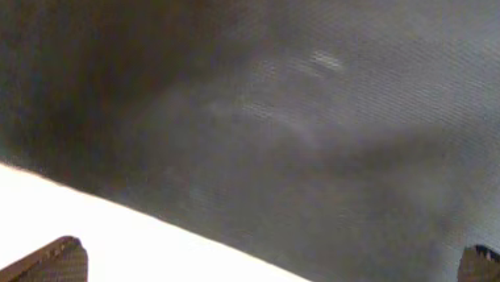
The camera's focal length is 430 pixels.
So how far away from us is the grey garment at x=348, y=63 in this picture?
Approx. 98 millimeters.

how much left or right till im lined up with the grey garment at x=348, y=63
Right: 17 millimeters.

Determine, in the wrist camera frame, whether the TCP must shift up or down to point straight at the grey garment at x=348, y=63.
Up.

